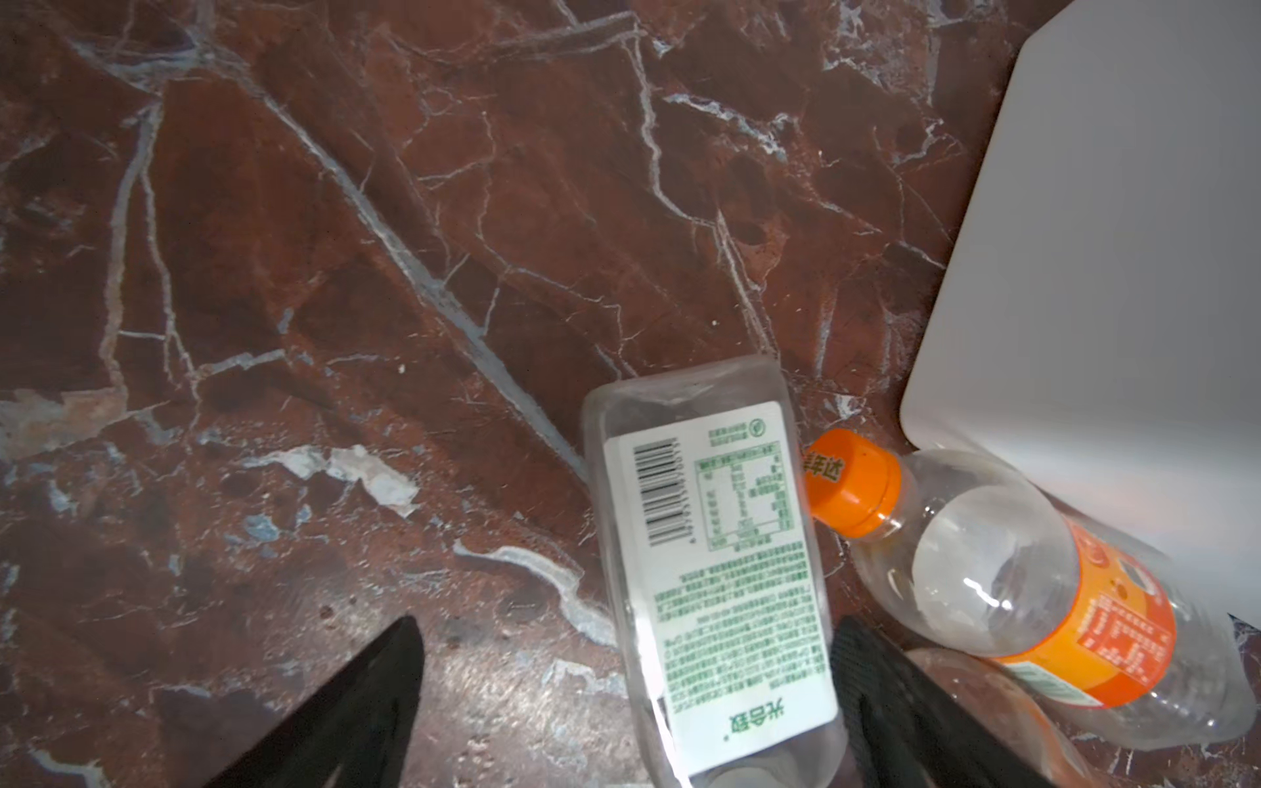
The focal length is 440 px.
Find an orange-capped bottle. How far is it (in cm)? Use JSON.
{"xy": [974, 562], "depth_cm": 13.8}
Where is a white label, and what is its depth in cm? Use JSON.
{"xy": [729, 622], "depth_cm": 13.1}
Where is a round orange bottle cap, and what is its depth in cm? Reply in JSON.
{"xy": [851, 469], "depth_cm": 13.9}
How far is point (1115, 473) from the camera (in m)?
0.122
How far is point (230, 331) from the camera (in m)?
0.146
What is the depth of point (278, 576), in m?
0.146
